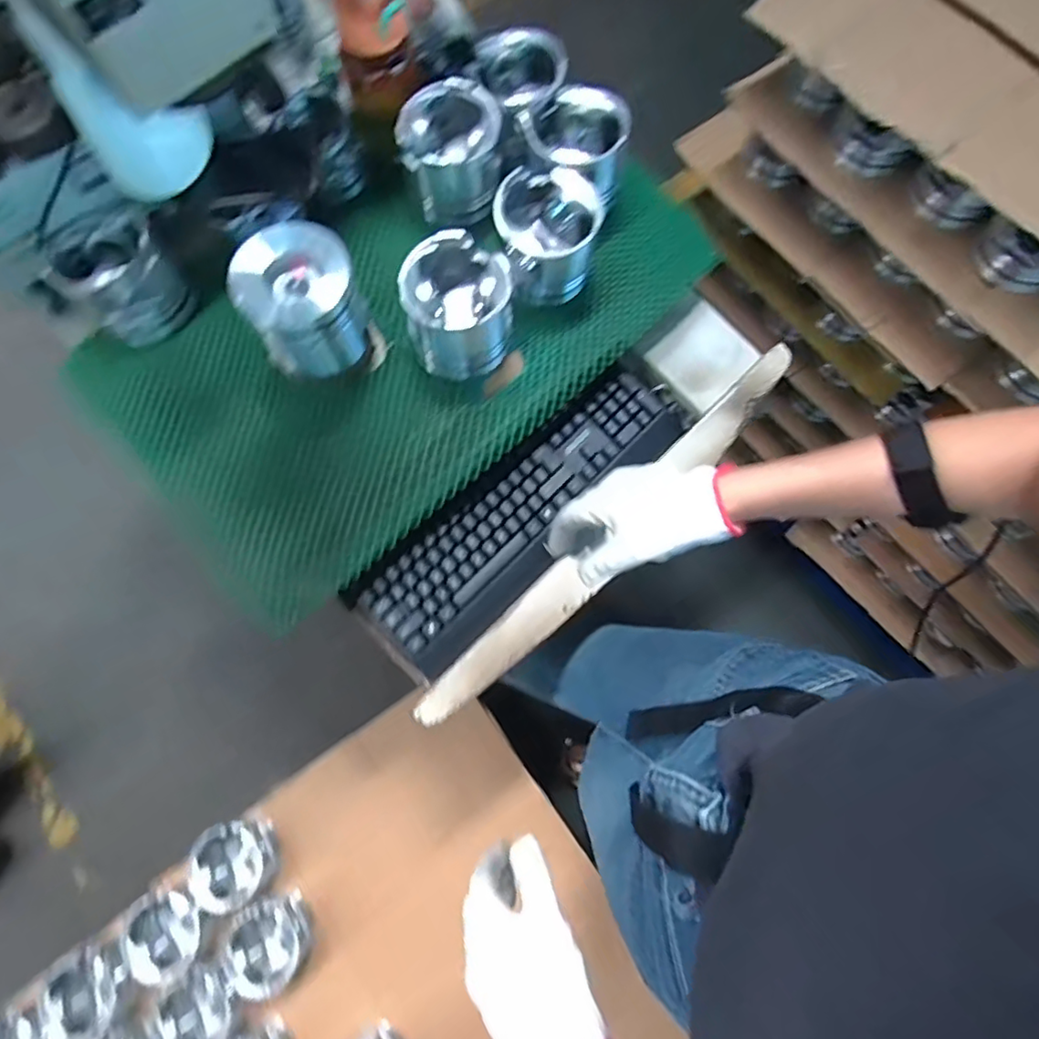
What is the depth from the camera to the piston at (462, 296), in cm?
64.7
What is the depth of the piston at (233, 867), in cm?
97.8
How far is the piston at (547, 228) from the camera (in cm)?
67.7
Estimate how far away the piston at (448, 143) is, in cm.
71.0
